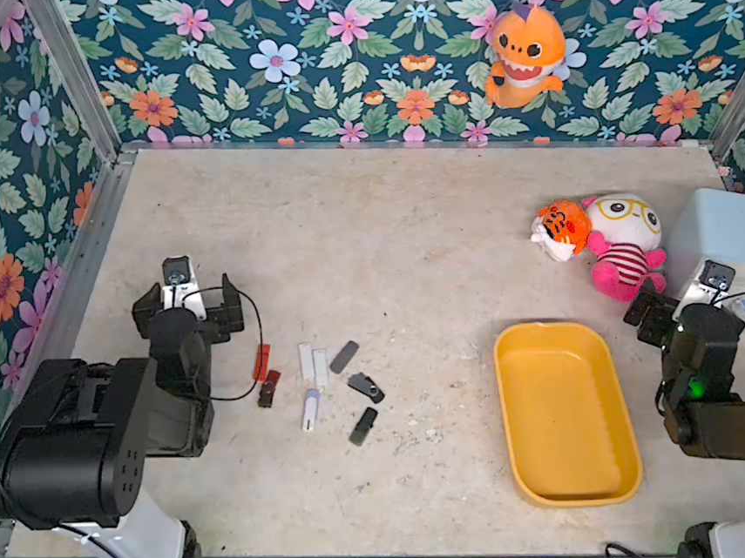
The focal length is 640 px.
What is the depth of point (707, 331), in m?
0.712
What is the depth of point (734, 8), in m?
1.042
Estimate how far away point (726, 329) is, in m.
0.715
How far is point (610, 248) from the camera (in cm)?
100.9
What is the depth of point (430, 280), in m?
1.045
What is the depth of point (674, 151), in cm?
123.9
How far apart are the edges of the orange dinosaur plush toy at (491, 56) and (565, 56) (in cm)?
11.4
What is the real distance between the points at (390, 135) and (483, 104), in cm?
19.0
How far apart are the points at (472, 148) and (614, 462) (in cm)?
61.2
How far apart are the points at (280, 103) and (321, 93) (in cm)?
8.2
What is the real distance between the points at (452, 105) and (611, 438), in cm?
62.9
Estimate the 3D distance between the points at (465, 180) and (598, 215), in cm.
25.4
